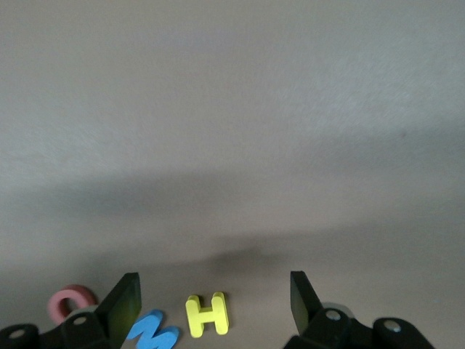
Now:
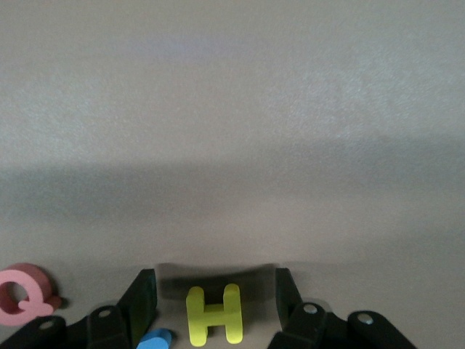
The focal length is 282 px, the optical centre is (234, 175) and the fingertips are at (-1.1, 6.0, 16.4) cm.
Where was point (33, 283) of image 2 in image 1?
[81, 298]
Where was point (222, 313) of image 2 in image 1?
[212, 312]
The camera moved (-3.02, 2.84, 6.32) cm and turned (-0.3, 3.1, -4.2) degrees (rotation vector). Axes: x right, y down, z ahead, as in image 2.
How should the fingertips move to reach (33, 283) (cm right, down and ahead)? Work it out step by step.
Match in image 1: (81, 298)
Lens distortion: small
Corrected for the turn = (81, 298) rotated by (0.3, -3.1, 4.2) degrees = (52, 288)
Parallax in x = 52 − 33 = 19 px
Pixels from centre = 52 − 234 = -182 px
Depth = (focal length × move right − pixels from centre × move ahead) / parallax = (282 × (-3.02) − (-182) × 6.32) / 19 = (-851.64 − (-1150.24)) / 19 = 298.6 / 19 = 15.7 cm
Right of the camera = (x − centre x) × depth / focal length = (33 − 234) × 15.7 / 282 = -11.2 cm
Down from the camera = (y − centre y) × depth / focal length = (283 − 175) × 15.7 / 282 = 6.0 cm
From the fingertips = (right, down, depth) − fingertips = (-11.2, 6.0, 15.7) − (-1.1, 6.0, 16.4) = (-10.1, 0.0, -0.7) cm
If I closed now, would that point be between the fingertips? no
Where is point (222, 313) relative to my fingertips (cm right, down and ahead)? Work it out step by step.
Match in image 1: (212, 312)
Lens distortion: small
Corrected for the turn = (212, 312) rotated by (0.3, -3.1, 4.2) degrees = (187, 309)
Parallax in x = 187 − 222 = -35 px
Pixels from centre = 187 − 234 = -47 px
Depth = (focal length × move right − pixels from centre × move ahead) / parallax = (282 × (-3.02) − (-47) × 6.32) / (-35) = (-851.64 − (-297.04)) / (-35) = -554.6 / (-35) = 15.8 cm
Right of the camera = (x − centre x) × depth / focal length = (222 − 234) × 15.8 / 282 = -0.7 cm
Down from the camera = (y − centre y) × depth / focal length = (313 − 175) × 15.8 / 282 = 7.7 cm
From the fingertips = (right, down, depth) − fingertips = (-0.7, 7.7, 15.8) − (-1.1, 6.0, 16.4) = (0.4, 1.7, -0.6) cm
If I closed now, would that point be between the fingertips? maybe
